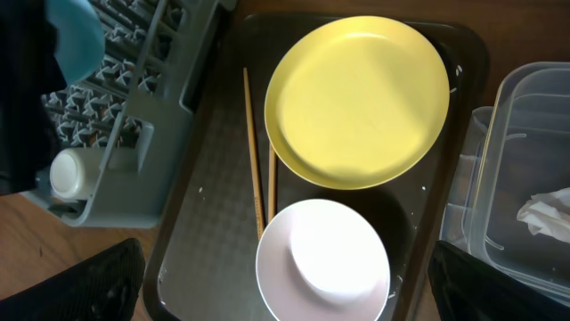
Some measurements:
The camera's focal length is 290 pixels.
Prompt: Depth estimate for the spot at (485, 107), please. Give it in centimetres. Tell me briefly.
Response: The spot at (485, 107) lies at roughly 26.2 cm from the camera.

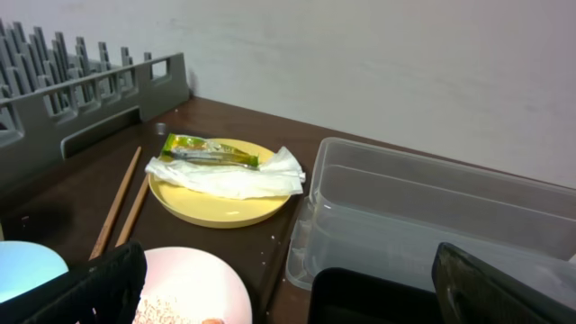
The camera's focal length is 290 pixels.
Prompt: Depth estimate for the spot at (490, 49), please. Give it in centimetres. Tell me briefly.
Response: The spot at (490, 49) lies at roughly 48.0 cm from the camera.

